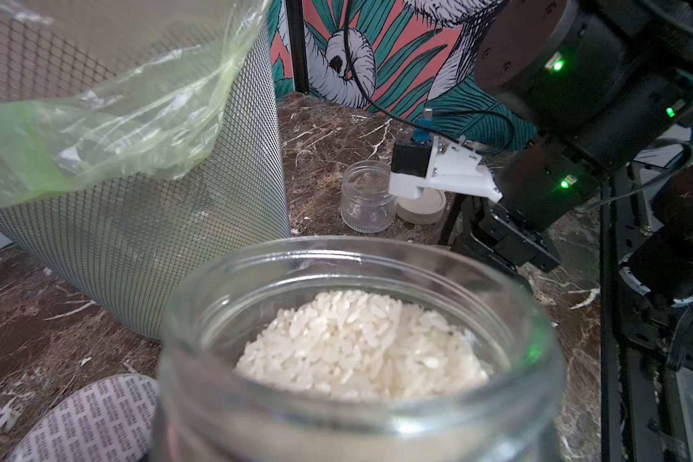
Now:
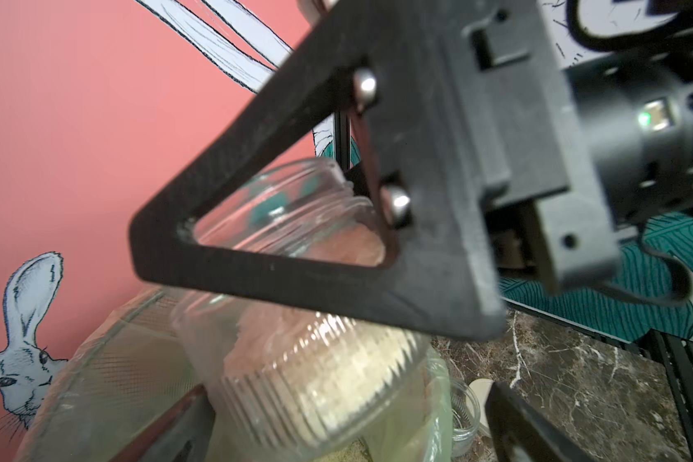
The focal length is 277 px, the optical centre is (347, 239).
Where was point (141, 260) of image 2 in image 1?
moved
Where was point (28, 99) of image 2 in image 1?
out of view
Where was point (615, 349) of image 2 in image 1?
hidden
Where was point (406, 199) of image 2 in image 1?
moved
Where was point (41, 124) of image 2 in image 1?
out of view
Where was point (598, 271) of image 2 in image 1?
moved
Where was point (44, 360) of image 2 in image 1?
out of view
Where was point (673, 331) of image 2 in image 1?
hidden
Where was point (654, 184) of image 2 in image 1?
moved
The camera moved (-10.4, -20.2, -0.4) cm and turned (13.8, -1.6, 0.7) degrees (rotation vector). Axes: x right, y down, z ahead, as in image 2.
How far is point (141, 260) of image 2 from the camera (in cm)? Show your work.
Match in image 1: it moved, so can't triangulate
Depth: about 6.3 cm
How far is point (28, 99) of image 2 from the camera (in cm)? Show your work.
Match in image 1: out of view, so can't triangulate
Depth: about 29.4 cm
